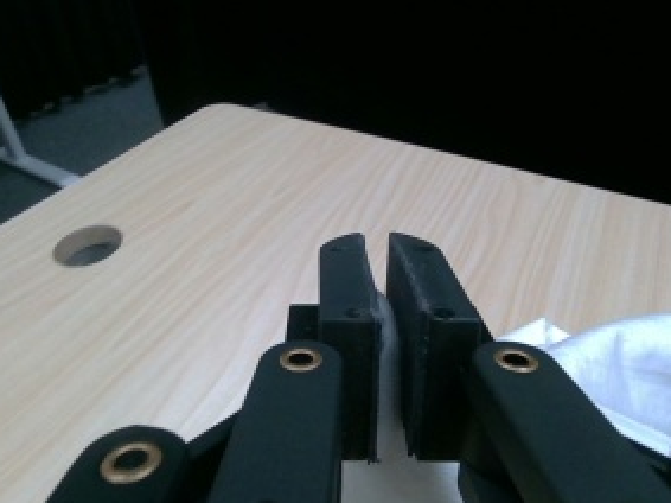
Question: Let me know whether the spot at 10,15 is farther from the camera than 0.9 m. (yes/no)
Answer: yes

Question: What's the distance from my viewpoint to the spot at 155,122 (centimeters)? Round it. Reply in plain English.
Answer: The depth of the spot at 155,122 is 216 cm.

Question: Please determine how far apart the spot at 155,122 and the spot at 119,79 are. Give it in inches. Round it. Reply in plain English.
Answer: The spot at 155,122 and the spot at 119,79 sit about 21 in from each other.

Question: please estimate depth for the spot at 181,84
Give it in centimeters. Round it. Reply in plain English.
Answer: The z-distance from the camera to the spot at 181,84 is 154 cm.

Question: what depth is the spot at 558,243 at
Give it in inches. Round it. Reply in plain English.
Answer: Looking through the camera, the spot at 558,243 is about 15 in away.

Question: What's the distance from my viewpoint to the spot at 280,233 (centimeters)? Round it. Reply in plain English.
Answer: The depth of the spot at 280,233 is 38 cm.

